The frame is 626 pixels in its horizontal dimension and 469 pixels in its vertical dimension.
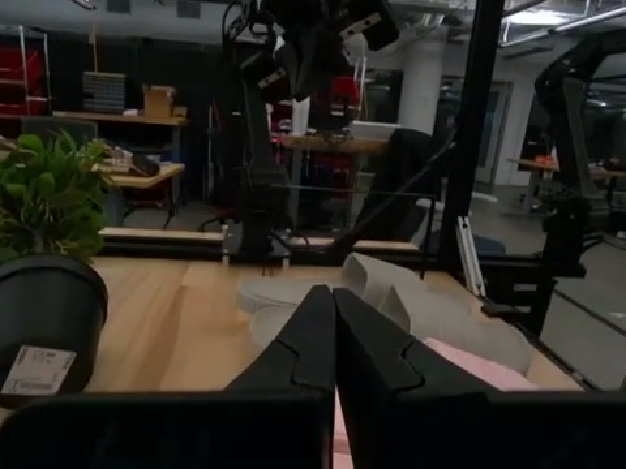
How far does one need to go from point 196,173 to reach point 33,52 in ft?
6.760

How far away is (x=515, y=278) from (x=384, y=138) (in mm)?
1859

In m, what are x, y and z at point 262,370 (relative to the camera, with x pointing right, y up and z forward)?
(-0.008, -0.021, 0.064)

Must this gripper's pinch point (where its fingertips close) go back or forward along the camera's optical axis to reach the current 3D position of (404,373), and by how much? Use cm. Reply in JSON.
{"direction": "back", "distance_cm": 4.6}

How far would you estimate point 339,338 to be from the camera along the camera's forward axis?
8.5 centimetres

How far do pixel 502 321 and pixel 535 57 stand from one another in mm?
5696

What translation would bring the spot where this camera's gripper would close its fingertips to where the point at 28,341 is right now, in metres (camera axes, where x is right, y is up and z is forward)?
(-0.232, -0.066, 0.212)

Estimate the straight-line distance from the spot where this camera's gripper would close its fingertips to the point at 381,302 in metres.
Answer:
0.335

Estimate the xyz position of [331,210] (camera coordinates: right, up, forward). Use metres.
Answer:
(0.144, 0.189, 3.343)

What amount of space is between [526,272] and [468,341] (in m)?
0.544

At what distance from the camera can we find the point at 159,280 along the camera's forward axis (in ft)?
2.122

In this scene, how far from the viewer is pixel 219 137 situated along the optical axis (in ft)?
13.174

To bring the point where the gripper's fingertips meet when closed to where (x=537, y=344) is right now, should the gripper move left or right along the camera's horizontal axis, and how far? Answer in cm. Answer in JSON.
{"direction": "right", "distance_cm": 28.5}

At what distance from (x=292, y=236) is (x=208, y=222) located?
11.295ft

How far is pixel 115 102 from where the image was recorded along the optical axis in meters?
4.660

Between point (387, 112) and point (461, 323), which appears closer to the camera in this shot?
point (461, 323)

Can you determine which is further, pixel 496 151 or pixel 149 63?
pixel 496 151

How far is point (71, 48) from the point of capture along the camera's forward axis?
4.540 m

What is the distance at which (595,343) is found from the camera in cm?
249.6

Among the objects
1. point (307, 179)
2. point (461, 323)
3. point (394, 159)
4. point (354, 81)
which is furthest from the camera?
point (354, 81)

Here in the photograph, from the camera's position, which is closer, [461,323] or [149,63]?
[461,323]

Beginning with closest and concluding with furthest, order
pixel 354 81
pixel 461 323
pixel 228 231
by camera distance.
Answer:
pixel 461 323, pixel 228 231, pixel 354 81

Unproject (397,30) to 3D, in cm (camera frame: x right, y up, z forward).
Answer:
(8.7, 21.4, 44.6)

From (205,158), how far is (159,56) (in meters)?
1.249

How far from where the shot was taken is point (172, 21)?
4710 mm

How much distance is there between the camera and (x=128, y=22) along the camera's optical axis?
4658mm

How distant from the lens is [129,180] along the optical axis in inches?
74.86
